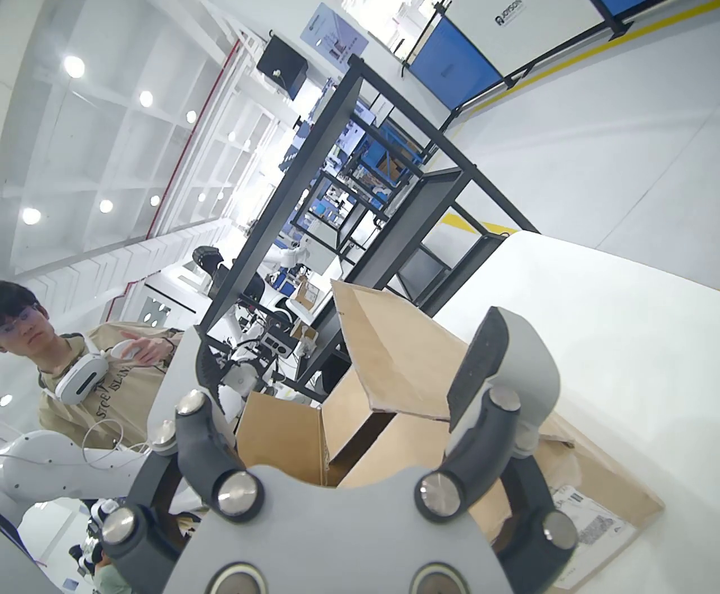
* **the white printed label at pixel <590, 521> range from camera:** 149 millimeters
* **farther item, the spot at pixel <226, 304> vs the spot at pixel <547, 278>:** the spot at pixel <226, 304>
* **distant one of the spot at pixel <631, 226>, the spot at pixel <617, 333>:** the spot at pixel <631, 226>
